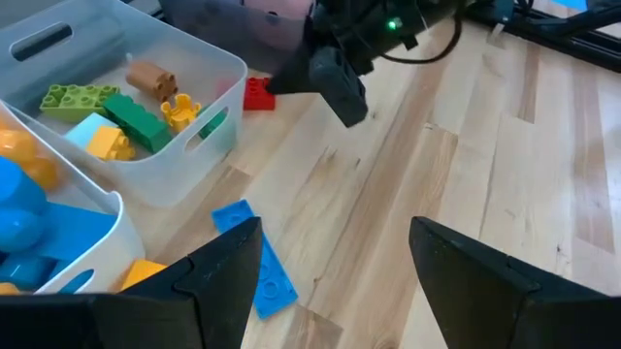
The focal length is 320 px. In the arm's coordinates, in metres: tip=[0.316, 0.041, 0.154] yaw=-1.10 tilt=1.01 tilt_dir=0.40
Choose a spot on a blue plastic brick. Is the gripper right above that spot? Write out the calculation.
Blue plastic brick: pixel (275, 295)
Going straight down, the gripper lands at: (301, 334)
Offset right in the image ≈ -0.022 m
Offset up in the image ≈ 0.025 m
Image right, in the arm's axes = (cos(yaw), sin(yaw)) = (cos(-1.10), sin(-1.10)) = (0.454, -0.891)
Image up, in the arm's axes = (-sin(yaw), cos(yaw)) = (0.891, 0.454)
Move = offset right · image right + offset up · image up = -0.022 · (0.454, -0.891) + 0.025 · (0.891, 0.454) = (0.012, 0.031) m
New position = tip + move = (0.316, 0.041) + (0.012, 0.031) = (0.328, 0.072) m
Length of the move = √(0.012² + 0.031²) = 0.033 m
Lined up (within 0.02 m)? 0.033 ≥ 0.02, so no
